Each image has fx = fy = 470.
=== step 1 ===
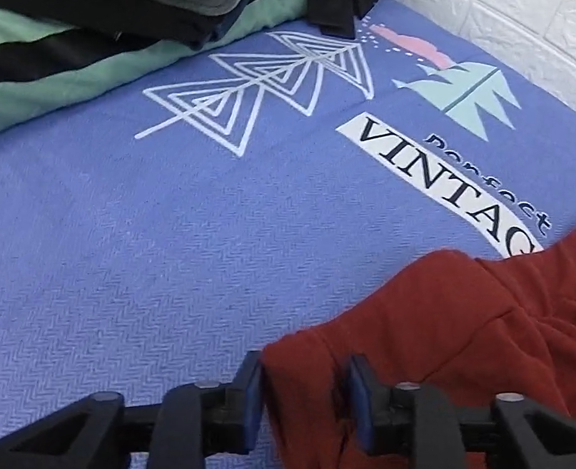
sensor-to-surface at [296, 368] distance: 14.2 cm.
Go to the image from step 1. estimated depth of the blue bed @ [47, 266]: 18.0 cm.
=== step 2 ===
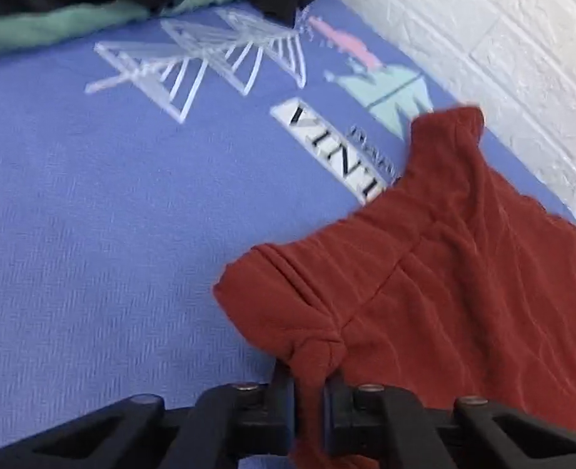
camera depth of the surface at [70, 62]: 24.2 cm.
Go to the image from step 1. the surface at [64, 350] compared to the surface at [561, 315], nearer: The surface at [64, 350].
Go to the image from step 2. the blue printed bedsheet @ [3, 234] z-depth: 16.7 cm.
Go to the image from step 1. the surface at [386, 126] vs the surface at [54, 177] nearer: The surface at [54, 177].
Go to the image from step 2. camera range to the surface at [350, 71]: 38.8 cm.
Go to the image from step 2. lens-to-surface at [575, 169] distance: 49.6 cm.
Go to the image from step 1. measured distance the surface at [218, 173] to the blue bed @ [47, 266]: 9.6 cm.
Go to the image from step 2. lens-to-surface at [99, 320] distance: 16.7 cm.
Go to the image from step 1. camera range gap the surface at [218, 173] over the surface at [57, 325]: 7.0 cm.
